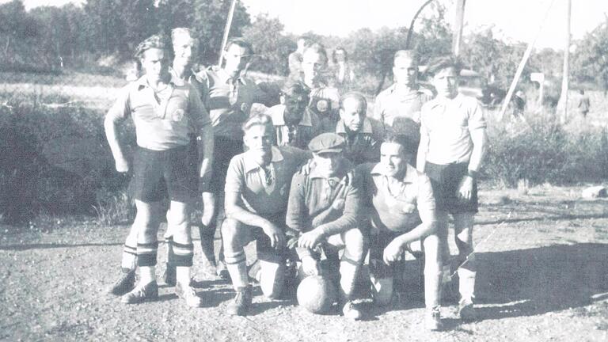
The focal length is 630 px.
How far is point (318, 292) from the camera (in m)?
4.766
